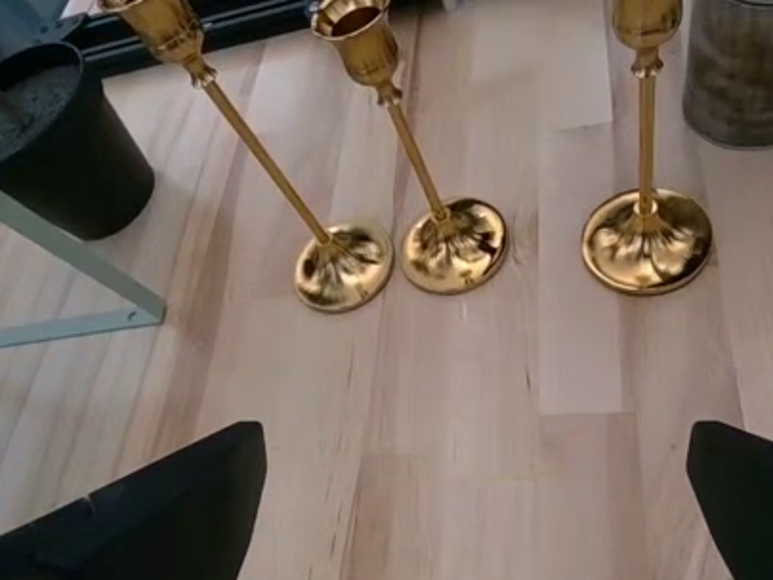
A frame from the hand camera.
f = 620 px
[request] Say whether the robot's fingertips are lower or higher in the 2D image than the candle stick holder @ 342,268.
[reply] lower
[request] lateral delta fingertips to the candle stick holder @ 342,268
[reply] left by 0.062 meters
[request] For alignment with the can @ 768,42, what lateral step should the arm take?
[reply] right by 0.155 meters
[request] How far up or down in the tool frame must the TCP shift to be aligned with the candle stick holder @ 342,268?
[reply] down by 0.027 meters
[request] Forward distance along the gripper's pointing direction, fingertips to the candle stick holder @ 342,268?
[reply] 0.272 meters
